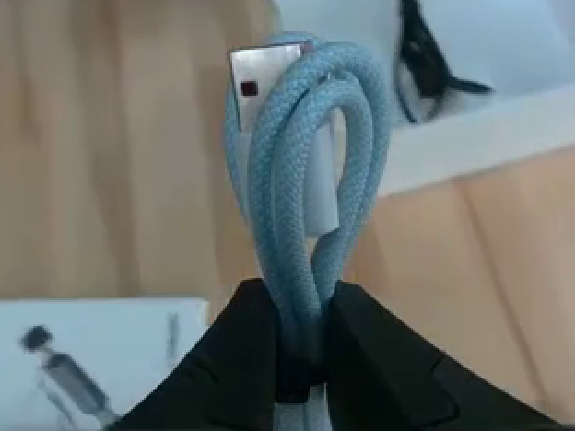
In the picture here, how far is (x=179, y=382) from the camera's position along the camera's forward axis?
0.222 ft

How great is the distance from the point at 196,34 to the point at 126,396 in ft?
0.767

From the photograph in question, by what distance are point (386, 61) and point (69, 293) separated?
22.7cm

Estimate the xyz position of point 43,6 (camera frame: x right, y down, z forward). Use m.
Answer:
(-0.168, -0.143, 0.401)

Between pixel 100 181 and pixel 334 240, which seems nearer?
pixel 334 240

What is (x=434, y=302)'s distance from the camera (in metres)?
0.313

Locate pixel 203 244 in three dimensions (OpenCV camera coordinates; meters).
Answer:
(-0.046, 0.016, 0.327)

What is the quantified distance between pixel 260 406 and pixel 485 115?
9.39 inches

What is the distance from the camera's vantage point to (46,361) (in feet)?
0.931

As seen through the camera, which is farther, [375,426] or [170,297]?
[170,297]

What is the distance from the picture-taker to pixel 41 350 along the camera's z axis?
0.286 metres

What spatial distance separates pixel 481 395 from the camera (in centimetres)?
6.7

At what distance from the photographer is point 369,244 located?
1.075 ft

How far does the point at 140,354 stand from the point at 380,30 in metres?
0.237

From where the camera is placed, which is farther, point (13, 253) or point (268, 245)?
point (13, 253)

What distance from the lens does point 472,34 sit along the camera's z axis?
383 mm

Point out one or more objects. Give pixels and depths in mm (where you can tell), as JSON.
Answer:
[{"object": "thin black cable", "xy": [411, 21]}, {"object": "USB plug", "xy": [264, 69], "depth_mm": 96}, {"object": "white bin", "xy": [531, 21], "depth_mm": 388}, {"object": "coiled light-blue braided cable", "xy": [301, 161]}]

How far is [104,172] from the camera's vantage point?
1.133ft
